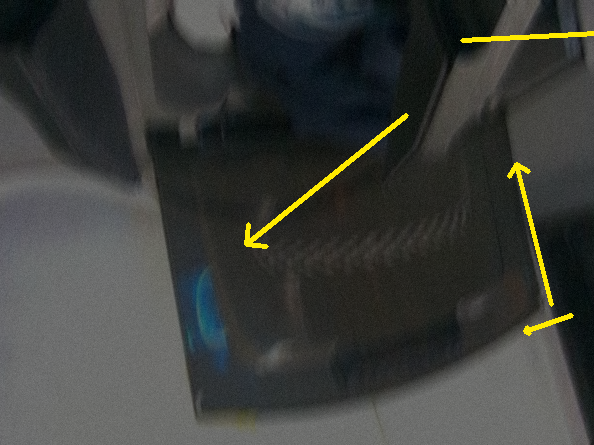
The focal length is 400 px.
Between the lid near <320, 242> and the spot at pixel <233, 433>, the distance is 293 mm.
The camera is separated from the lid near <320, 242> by 428 mm.
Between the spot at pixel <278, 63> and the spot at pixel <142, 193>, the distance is 181 mm.
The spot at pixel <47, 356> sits 485 mm from the camera.
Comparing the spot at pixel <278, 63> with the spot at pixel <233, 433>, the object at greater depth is the spot at pixel <233, 433>.
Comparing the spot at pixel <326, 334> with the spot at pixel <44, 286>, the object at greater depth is the spot at pixel <44, 286>.
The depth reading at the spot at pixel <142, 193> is 378 mm.
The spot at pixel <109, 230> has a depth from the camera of 533 mm.
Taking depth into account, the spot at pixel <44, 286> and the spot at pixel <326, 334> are 367 mm apart.
